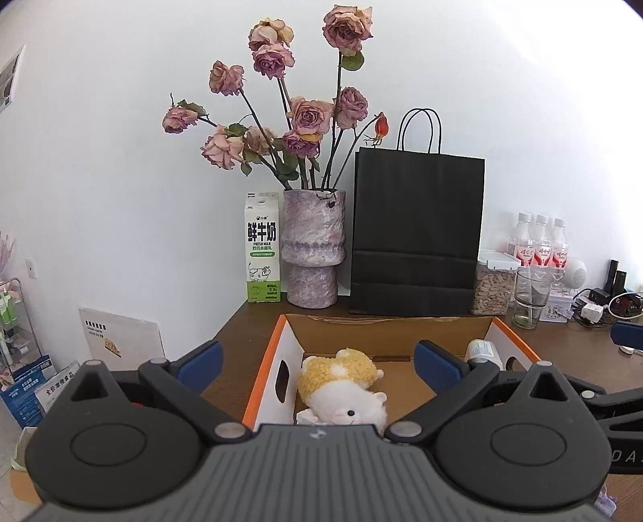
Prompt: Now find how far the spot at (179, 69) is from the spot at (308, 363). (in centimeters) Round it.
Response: 79 centimeters

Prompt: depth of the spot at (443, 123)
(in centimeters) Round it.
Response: 58 centimeters

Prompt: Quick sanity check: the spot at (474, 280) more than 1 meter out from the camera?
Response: nope

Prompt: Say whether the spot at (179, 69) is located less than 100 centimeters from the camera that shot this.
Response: yep

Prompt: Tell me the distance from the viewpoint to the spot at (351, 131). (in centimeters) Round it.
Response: 60 centimeters

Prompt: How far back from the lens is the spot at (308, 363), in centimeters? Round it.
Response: 33 centimeters

